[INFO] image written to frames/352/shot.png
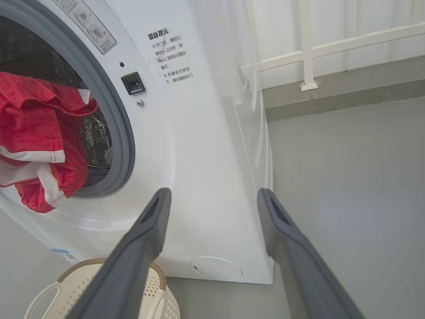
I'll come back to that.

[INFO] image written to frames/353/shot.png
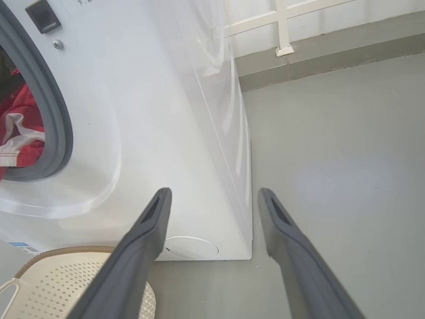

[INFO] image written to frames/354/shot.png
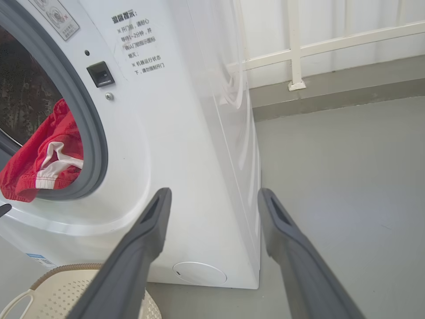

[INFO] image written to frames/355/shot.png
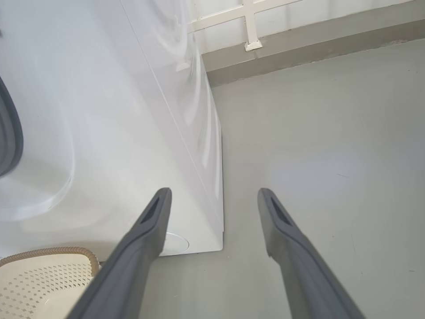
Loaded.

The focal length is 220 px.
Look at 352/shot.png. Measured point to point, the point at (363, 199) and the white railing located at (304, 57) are 55.4 centimetres apart.
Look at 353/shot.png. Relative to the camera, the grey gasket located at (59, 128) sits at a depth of 23.2 centimetres.
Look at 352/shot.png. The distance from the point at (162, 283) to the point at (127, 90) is 32.9 centimetres.
